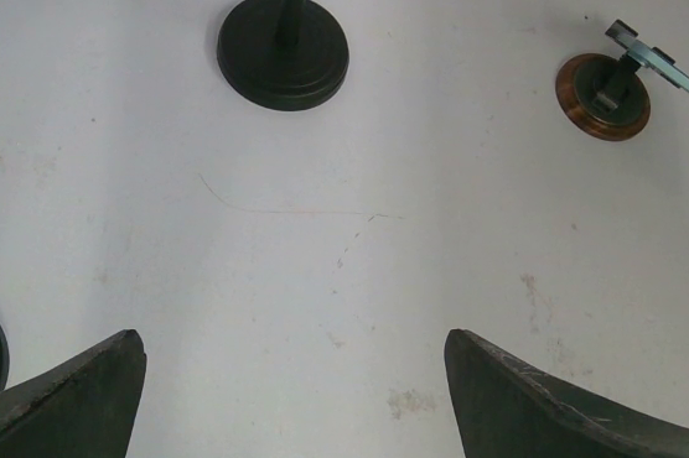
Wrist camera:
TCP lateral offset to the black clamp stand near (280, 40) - left: 1.0 centimeters
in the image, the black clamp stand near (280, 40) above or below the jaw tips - above
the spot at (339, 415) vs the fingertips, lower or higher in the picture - lower
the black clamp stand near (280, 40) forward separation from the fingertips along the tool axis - 34.9 centimeters
